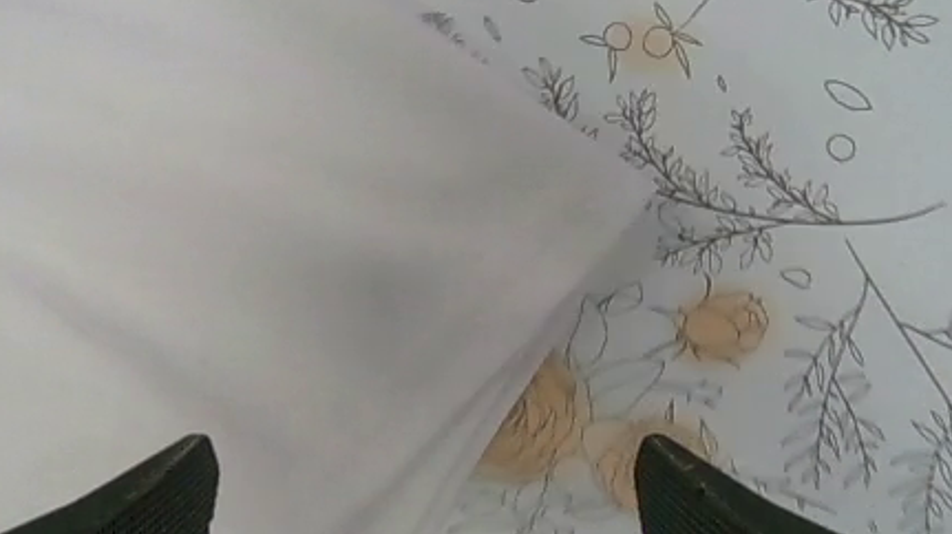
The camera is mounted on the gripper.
Input: my fingertips and the white cloth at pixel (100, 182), less than 20 centimetres apart?
Output: Yes
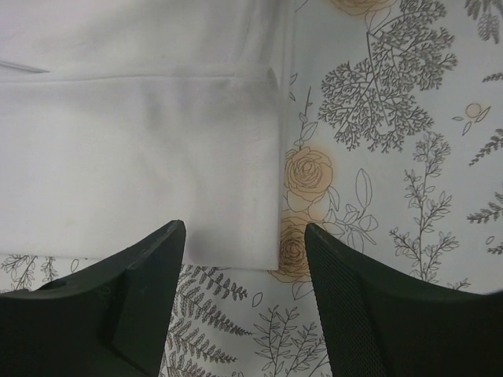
Input: my fingertips and the white cloth at pixel (108, 157), less than 4 centimetres apart?
Output: No
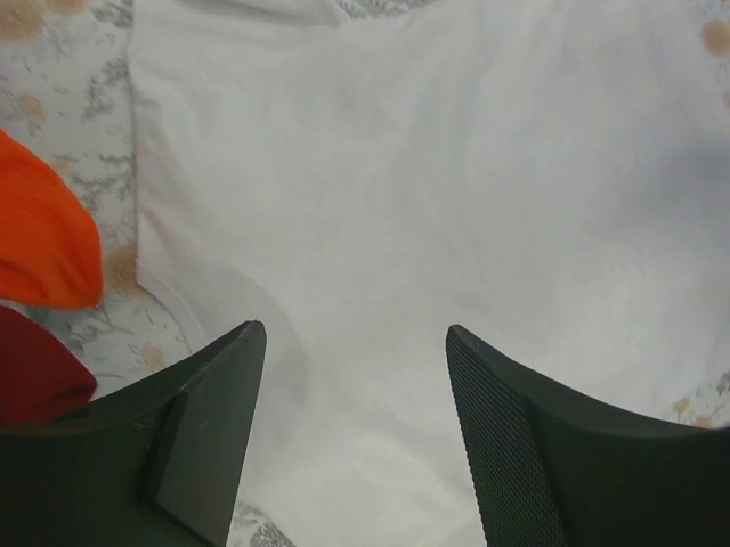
Input: my fingertips and the white cloth at pixel (503, 168), less than 10 centimetres apart?
Output: No
